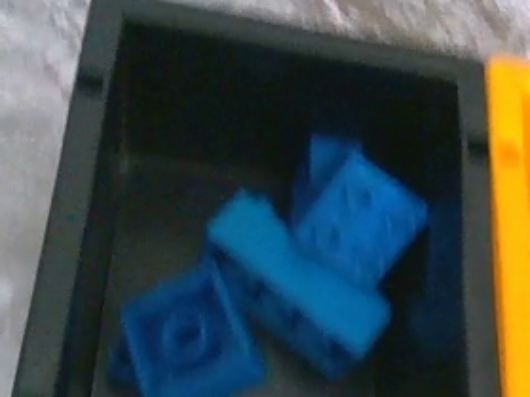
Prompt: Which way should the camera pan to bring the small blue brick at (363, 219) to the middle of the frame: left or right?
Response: Right.

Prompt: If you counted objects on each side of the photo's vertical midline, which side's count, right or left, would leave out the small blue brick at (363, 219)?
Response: Left.

